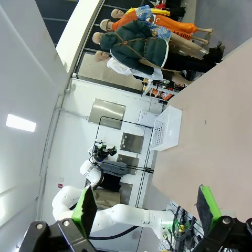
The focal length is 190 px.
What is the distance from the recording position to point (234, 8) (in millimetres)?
1947

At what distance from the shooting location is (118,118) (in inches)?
169.88

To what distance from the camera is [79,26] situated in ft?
13.589

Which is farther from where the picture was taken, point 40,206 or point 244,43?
point 40,206

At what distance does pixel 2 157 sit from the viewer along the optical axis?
2.198m

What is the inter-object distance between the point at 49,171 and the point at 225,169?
4.175 m

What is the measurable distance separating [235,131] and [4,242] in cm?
359.4

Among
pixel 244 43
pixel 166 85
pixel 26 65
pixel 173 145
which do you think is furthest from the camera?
pixel 166 85

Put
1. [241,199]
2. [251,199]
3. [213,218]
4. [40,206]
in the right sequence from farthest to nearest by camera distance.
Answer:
1. [40,206]
2. [241,199]
3. [251,199]
4. [213,218]

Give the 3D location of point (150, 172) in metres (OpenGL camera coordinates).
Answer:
(0.546, -1.055, -4.205)

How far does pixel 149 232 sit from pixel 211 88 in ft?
11.523

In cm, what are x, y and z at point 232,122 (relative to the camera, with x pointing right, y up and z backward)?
(32.5, 1.3, -51.8)

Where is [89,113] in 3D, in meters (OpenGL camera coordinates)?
(-0.832, 0.282, -4.277)

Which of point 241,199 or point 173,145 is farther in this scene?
point 173,145

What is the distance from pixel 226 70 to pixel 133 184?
389.6cm

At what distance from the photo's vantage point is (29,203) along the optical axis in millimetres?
3309

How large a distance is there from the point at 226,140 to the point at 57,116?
4081 mm

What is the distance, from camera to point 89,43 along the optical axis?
445.9 centimetres

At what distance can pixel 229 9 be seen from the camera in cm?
210.9

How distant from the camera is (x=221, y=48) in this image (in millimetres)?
2231

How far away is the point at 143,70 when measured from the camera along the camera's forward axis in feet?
7.170

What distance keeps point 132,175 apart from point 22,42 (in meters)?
3.430

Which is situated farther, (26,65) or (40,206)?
(40,206)
